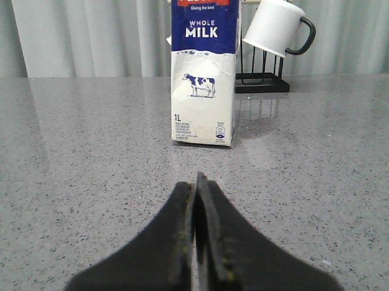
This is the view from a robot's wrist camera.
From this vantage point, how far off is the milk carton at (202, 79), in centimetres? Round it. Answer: ~34 cm
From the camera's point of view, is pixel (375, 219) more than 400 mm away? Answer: nope
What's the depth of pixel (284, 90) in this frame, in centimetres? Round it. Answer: ~60 cm
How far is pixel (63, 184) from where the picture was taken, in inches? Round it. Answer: ~12 in
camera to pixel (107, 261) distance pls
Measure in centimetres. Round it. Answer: ~6 cm
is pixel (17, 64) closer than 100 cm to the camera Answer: yep
